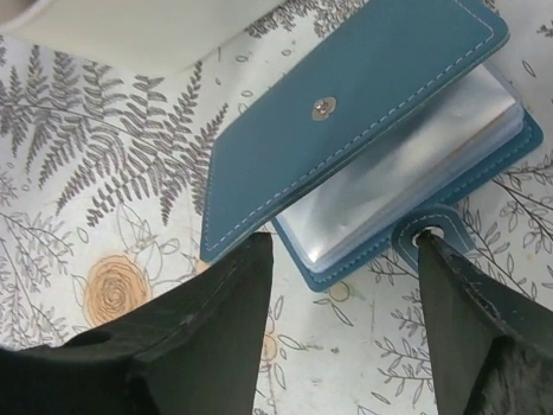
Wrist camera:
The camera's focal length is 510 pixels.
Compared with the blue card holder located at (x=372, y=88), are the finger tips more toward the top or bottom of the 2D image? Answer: Bottom.
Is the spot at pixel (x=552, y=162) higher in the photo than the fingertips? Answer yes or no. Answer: Yes.
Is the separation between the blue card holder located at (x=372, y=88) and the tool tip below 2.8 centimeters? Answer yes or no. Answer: No.
